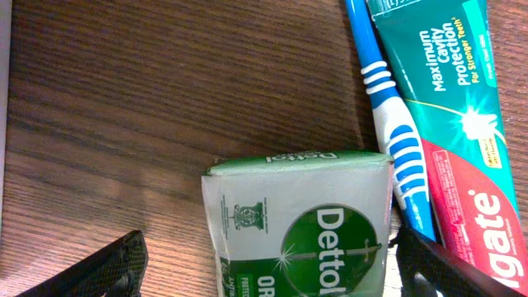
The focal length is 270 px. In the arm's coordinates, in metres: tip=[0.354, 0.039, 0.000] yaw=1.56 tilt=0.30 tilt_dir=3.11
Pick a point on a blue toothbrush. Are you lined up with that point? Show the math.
Blue toothbrush: at (397, 131)
Where the gripper would land: (261, 245)
Error right in the picture ≈ 0.045 m
Error up in the picture ≈ 0.041 m
Picture right, in the arm's axes = (cos(yaw), sin(yaw)) = (cos(1.56), sin(1.56)) = (0.011, 1.000)
Picture up, in the arm's axes = (-sin(yaw), cos(yaw)) = (-1.000, 0.011)
Move = error right × picture right + error up × picture up = 0.045 × (0.011, 1.000) + 0.041 × (-1.000, 0.011) = (-0.041, 0.045) m
Goal = tip + move = (0.354, 0.039) + (-0.041, 0.045) = (0.313, 0.084) m
Length of the move = √((-0.041)² + 0.045²) = 0.061 m
Lined up (within 0.02 m)? 0.061 ≥ 0.02, so no
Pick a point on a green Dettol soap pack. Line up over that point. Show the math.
Green Dettol soap pack: at (298, 205)
Where the gripper would land: (261, 245)
Error right in the picture ≈ 0.010 m
Error up in the picture ≈ 0.023 m
Picture right, in the arm's axes = (cos(yaw), sin(yaw)) = (cos(1.56), sin(1.56)) = (0.011, 1.000)
Picture up, in the arm's axes = (-sin(yaw), cos(yaw)) = (-1.000, 0.011)
Move = error right × picture right + error up × picture up = 0.010 × (0.011, 1.000) + 0.023 × (-1.000, 0.011) = (-0.023, 0.010) m
Goal = tip + move = (0.354, 0.039) + (-0.023, 0.010) = (0.331, 0.049) m
Length of the move = √((-0.023)² + 0.010²) = 0.025 m
Lined up before the move (within 0.02 m)? 0.025 ≥ 0.02, so no
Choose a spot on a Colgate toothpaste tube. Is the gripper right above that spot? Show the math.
Colgate toothpaste tube: at (433, 31)
Where the gripper would land: (261, 245)
Error right in the picture ≈ 0.054 m
Error up in the picture ≈ 0.073 m
Picture right, in the arm's axes = (cos(yaw), sin(yaw)) = (cos(1.56), sin(1.56)) = (0.011, 1.000)
Picture up, in the arm's axes = (-sin(yaw), cos(yaw)) = (-1.000, 0.011)
Move = error right × picture right + error up × picture up = 0.054 × (0.011, 1.000) + 0.073 × (-1.000, 0.011) = (-0.072, 0.055) m
Goal = tip + move = (0.354, 0.039) + (-0.072, 0.055) = (0.282, 0.094) m
Length of the move = √((-0.072)² + 0.055²) = 0.091 m
Lined up (within 0.02 m)? 0.091 ≥ 0.02, so no
